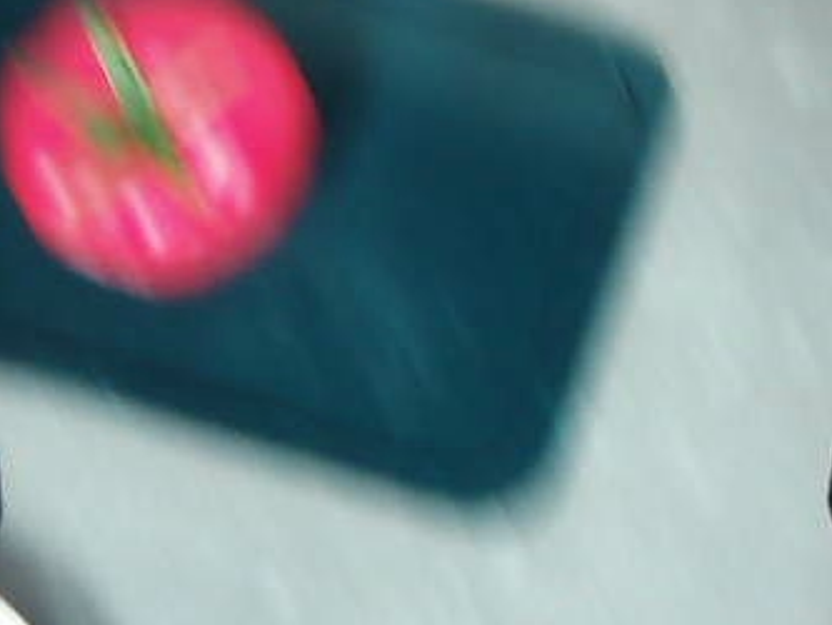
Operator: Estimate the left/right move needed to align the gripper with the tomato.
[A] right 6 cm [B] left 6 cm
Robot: [B] left 6 cm
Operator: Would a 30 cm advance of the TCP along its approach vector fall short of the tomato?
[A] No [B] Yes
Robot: [A] No
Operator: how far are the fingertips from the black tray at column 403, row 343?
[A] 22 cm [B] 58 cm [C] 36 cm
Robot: [A] 22 cm
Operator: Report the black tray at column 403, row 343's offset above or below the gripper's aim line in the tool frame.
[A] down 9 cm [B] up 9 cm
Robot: [A] down 9 cm
